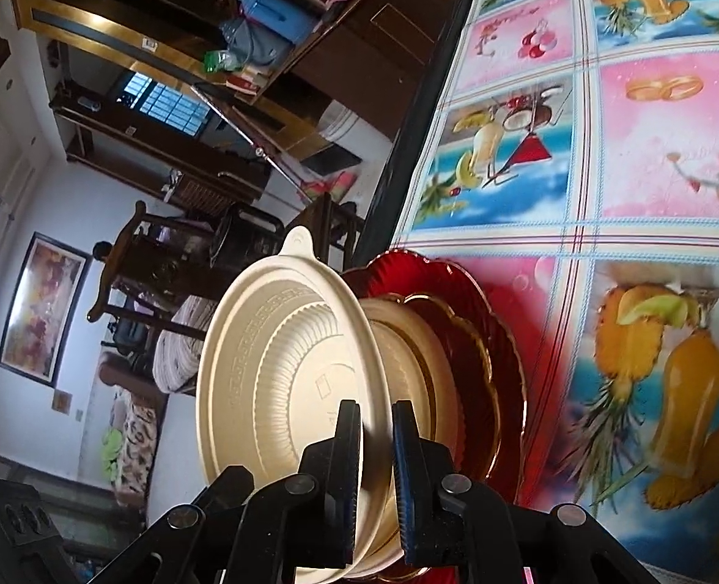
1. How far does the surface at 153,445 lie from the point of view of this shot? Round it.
Approx. 12 feet.
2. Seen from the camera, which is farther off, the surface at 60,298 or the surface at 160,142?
The surface at 60,298.
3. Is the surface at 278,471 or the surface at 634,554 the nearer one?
The surface at 634,554.
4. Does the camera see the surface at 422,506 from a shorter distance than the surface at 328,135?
Yep.
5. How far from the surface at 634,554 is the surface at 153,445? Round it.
Approx. 15 feet.
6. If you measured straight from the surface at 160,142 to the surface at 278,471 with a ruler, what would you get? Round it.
Approx. 12 feet.
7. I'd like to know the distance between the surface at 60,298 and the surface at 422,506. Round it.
Approx. 17 feet.
